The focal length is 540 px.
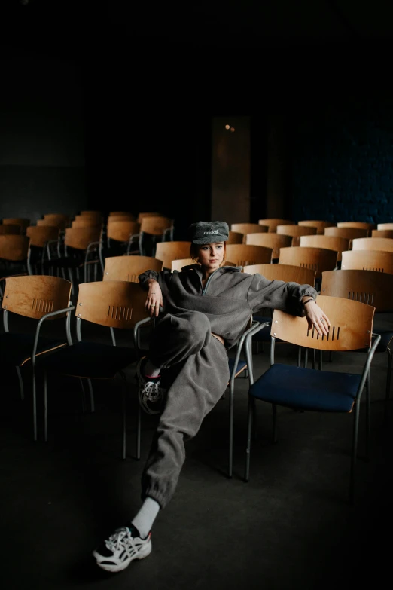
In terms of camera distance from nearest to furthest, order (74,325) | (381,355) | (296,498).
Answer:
(296,498) < (381,355) < (74,325)

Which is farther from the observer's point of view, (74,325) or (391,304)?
(74,325)

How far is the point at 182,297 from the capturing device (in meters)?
2.82

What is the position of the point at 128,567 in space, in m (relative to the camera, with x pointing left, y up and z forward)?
(0.26, -1.02, 2.04)

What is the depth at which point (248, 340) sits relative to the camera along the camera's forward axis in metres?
2.72

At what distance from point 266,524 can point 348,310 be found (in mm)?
1083

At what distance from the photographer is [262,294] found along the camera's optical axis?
8.99ft

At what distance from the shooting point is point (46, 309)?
336 centimetres

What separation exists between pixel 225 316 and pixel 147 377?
1.64 feet

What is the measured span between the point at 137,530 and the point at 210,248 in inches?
53.6

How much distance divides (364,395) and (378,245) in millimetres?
1946

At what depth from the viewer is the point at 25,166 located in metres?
10.1

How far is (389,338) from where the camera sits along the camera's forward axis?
3.23 meters

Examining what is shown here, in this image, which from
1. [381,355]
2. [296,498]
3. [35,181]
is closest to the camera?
[296,498]

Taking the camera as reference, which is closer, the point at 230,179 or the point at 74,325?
the point at 74,325

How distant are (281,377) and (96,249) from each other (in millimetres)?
4833

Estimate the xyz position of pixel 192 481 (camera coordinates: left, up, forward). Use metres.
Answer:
(0.02, -0.89, 2.60)

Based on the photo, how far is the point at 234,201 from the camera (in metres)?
10.4

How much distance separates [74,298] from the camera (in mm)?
6336

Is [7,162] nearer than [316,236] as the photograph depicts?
No

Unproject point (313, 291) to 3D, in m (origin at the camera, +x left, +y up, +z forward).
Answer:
(-0.58, 0.02, 2.69)

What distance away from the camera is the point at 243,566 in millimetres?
2027

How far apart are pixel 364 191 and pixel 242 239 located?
385 centimetres
